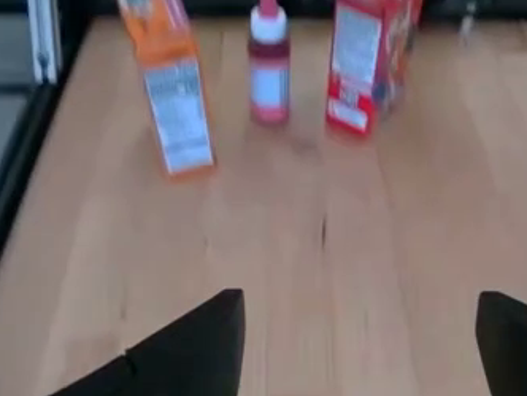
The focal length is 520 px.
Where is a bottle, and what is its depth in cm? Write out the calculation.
Location: (269, 70)
Edges: (248, 51), (289, 51)
Apparent span = 289 - 248 = 41 px
True span ≈ 3.3 cm
Depth = focal length · true span / apparent span = 520 · 3.3 / 41 = 41.9 cm
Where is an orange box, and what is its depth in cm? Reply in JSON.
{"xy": [170, 77], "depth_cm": 34.3}
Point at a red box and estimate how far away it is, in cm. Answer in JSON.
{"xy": [372, 45], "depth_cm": 37.7}
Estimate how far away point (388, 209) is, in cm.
40.9
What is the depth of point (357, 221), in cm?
40.0
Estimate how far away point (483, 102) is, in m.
0.492
